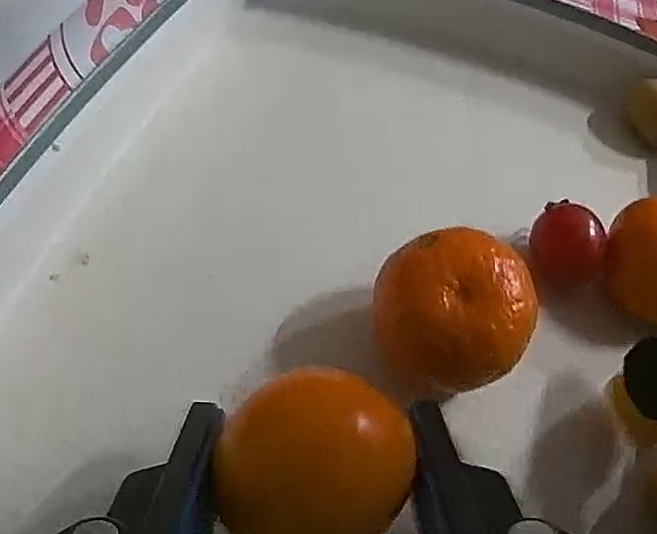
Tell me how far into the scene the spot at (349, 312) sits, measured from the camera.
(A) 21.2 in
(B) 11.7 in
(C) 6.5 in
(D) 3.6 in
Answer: C
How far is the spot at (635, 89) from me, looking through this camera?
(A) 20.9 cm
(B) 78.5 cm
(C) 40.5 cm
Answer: A
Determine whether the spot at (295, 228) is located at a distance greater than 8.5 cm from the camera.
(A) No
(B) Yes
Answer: B
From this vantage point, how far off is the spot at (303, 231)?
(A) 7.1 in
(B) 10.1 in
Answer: A
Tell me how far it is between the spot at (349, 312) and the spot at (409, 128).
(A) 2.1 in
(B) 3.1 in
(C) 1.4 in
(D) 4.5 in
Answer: B
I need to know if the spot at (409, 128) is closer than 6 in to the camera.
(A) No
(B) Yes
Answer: A
